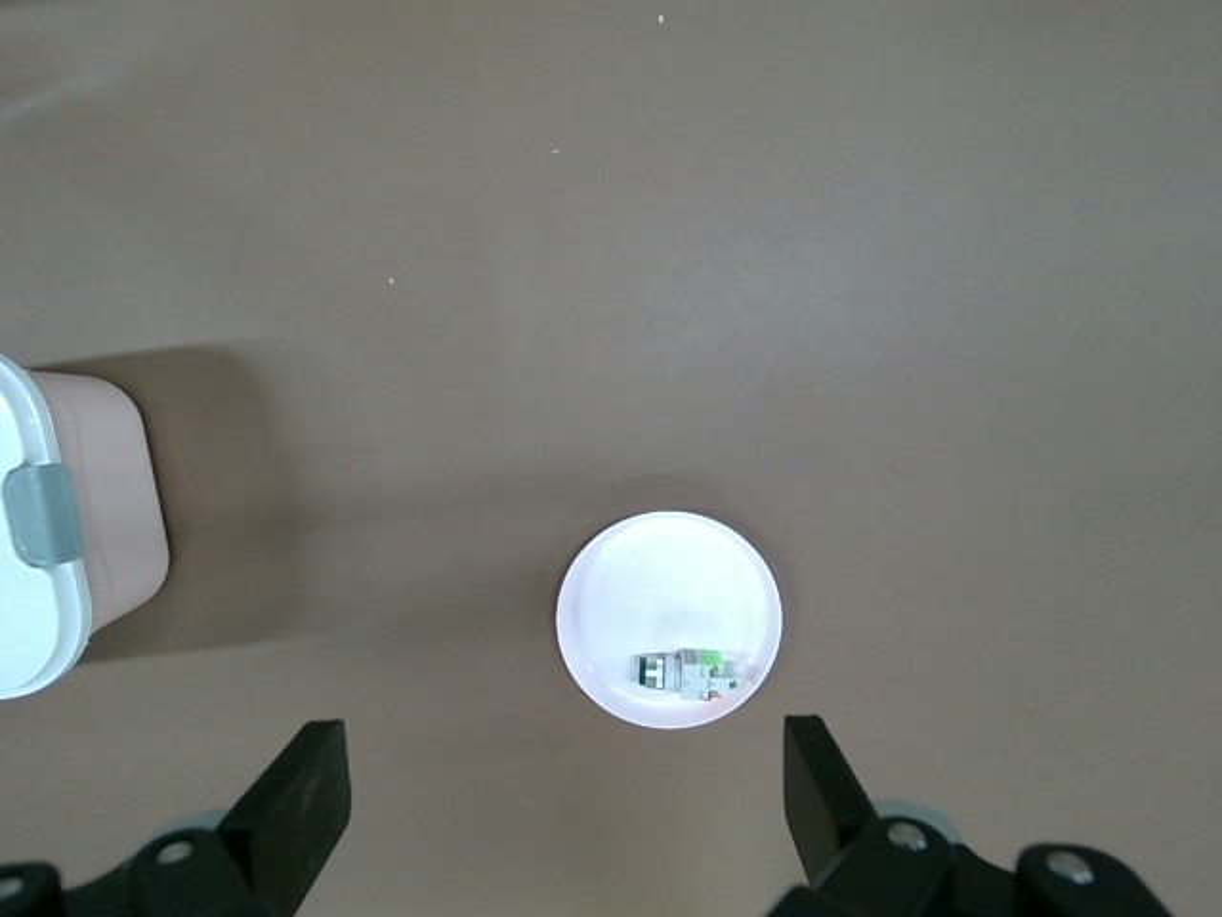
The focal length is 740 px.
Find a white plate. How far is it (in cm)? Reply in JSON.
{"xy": [608, 608], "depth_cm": 61.5}
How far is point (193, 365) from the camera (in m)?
0.608
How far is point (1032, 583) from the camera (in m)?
0.607
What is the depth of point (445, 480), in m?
0.614
